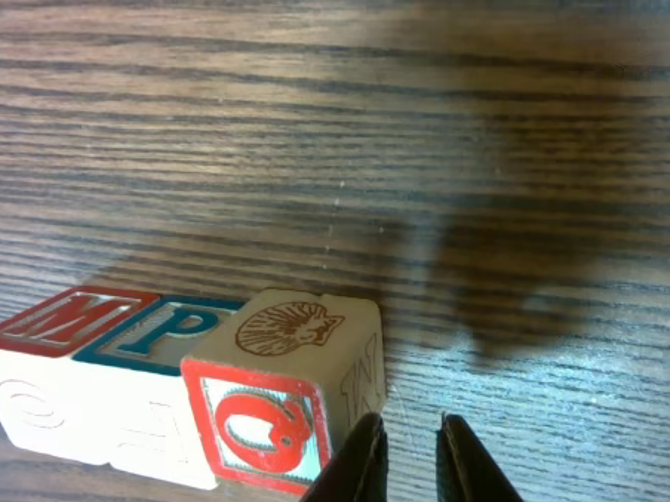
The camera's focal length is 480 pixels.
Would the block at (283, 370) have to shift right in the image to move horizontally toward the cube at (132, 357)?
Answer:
No
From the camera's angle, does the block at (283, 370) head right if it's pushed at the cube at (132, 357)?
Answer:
No
